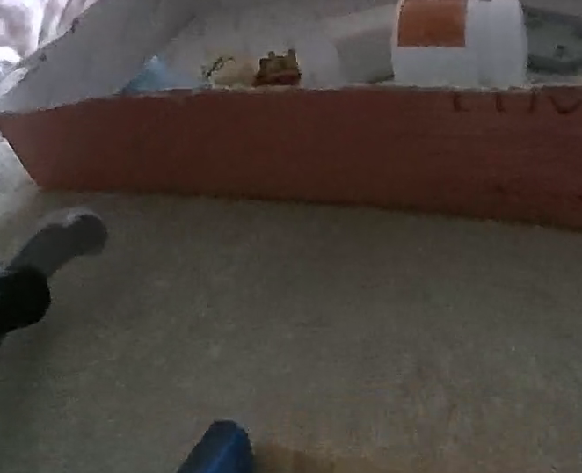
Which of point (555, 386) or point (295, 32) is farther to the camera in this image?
point (295, 32)

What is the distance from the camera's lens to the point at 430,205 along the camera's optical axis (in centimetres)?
15.8

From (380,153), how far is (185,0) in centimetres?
24.6

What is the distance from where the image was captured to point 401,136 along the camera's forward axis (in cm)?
14.1

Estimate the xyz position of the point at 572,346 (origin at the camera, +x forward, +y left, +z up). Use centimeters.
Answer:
(11.9, -7.0, -2.7)

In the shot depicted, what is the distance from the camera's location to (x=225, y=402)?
0.465 feet

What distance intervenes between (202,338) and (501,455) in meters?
0.092

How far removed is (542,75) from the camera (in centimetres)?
18.9

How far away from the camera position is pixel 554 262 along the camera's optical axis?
13.7 centimetres

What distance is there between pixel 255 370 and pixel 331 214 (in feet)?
0.188

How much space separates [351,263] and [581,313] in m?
0.068

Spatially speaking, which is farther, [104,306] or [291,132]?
[104,306]

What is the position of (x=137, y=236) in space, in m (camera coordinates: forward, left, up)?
(0.201, 0.059, 0.001)

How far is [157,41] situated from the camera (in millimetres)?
318

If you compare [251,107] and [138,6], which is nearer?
[251,107]

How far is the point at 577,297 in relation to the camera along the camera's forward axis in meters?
0.128

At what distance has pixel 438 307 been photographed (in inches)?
5.52

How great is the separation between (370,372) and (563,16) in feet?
0.598

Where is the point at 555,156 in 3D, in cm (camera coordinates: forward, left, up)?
(12.6, -6.7, 2.2)

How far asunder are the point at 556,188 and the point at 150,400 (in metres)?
0.130

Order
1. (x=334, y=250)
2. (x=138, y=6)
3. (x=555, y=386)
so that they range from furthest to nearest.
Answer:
(x=138, y=6) > (x=334, y=250) > (x=555, y=386)

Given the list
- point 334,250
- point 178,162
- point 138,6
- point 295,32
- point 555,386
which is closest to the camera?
point 555,386

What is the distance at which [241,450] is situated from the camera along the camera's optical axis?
0.359 ft
